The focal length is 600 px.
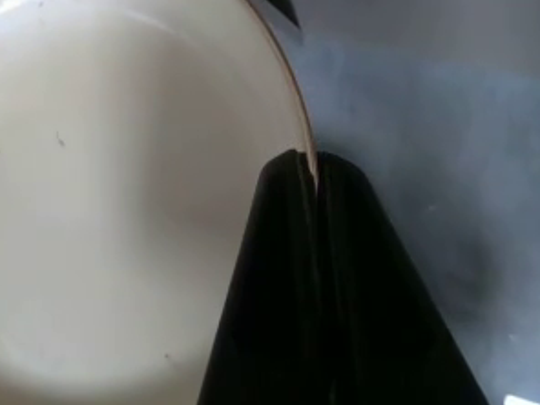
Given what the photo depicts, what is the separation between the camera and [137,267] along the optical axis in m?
0.174

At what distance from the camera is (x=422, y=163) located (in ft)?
2.374

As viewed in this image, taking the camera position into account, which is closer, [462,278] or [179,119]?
[179,119]

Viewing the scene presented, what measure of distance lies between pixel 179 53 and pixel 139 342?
0.083 metres

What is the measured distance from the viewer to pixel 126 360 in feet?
0.574

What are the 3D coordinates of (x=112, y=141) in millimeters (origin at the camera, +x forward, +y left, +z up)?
(174, 46, 18)

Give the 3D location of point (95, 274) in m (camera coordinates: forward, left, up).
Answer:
(0.177, 0.051, -0.021)

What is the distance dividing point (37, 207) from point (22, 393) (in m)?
0.055

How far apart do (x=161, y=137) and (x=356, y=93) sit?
1.976 feet

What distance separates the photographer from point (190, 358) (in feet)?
0.560

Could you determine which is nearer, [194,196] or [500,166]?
[194,196]

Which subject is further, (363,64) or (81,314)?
(363,64)

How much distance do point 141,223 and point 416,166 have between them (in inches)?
23.48

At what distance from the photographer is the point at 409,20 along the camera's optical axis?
65.4cm

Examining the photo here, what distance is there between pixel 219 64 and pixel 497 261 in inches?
24.68

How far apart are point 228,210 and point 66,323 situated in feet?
0.200

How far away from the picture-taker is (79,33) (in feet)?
0.565

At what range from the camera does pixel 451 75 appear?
69.4cm

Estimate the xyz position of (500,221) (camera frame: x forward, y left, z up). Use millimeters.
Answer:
(700, -272, -22)

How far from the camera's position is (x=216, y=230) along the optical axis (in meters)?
0.167

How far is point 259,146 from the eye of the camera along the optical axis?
0.159m
